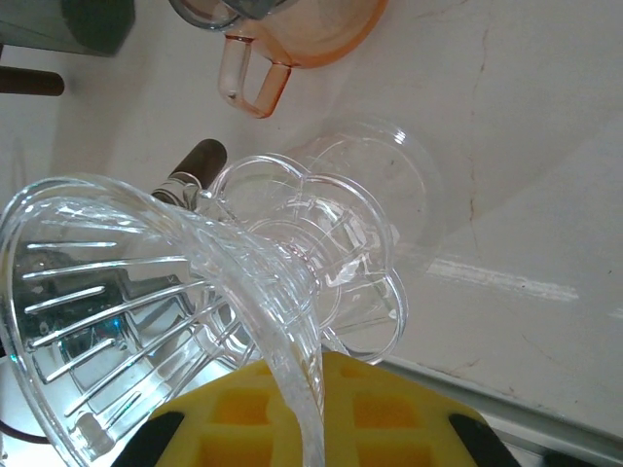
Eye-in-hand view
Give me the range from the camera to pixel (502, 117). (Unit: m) 0.203 metres
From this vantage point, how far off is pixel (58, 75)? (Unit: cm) 32.8 centimetres
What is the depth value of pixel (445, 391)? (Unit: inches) 10.5 inches
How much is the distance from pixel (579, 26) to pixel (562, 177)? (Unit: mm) 71 millimetres
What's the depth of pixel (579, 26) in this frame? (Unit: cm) 17.8 centimetres
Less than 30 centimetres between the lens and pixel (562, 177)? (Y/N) Y
